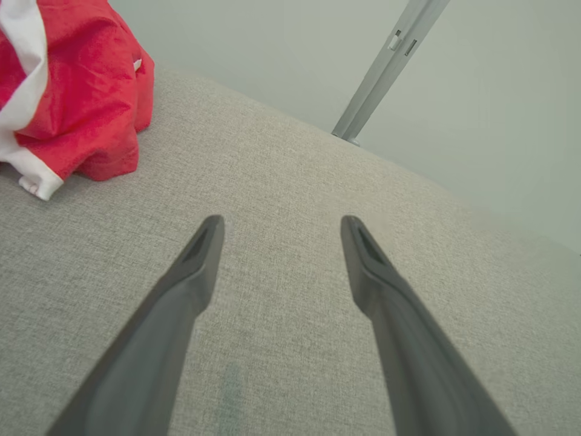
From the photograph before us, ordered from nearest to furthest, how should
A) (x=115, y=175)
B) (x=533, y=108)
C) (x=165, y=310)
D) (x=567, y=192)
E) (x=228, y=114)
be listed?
(x=165, y=310)
(x=115, y=175)
(x=228, y=114)
(x=533, y=108)
(x=567, y=192)

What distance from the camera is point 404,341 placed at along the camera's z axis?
0.065 metres

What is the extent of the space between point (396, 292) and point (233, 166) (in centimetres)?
22.6

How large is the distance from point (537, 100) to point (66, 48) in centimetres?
90.7

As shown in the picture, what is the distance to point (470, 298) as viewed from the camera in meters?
0.293

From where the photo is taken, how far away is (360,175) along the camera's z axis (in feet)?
1.216

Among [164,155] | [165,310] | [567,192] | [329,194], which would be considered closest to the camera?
[165,310]

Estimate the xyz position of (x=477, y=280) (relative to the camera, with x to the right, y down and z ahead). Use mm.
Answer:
(196, 65, 319)

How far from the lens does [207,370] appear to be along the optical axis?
0.161 meters

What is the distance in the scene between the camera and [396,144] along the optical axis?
31.32 inches

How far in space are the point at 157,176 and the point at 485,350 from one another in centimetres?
31.0

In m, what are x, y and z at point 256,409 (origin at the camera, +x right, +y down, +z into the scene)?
(-0.019, 0.105, 0.161)

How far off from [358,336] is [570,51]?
80.9 cm

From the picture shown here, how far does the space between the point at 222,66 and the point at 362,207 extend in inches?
21.33

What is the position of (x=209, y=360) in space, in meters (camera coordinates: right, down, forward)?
(-0.046, 0.080, 0.165)

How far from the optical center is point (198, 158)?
260 mm

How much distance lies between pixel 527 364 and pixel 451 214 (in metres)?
0.195

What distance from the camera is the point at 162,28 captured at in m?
0.613

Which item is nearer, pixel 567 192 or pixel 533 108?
pixel 533 108

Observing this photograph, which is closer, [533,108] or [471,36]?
[471,36]

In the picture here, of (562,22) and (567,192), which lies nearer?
(562,22)

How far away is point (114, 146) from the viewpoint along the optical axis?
18.9 centimetres

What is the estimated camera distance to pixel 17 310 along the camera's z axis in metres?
0.139
